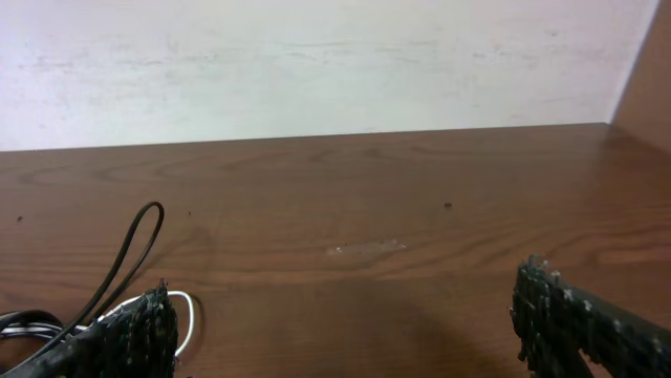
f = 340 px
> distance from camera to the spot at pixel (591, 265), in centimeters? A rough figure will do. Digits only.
33
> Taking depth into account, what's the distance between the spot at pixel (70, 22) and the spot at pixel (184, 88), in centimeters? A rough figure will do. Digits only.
18
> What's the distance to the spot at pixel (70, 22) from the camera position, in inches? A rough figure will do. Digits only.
20
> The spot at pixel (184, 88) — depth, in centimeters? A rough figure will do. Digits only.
56
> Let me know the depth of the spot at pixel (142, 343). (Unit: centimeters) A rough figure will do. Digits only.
8
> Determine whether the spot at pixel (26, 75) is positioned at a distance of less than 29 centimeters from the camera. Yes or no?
no
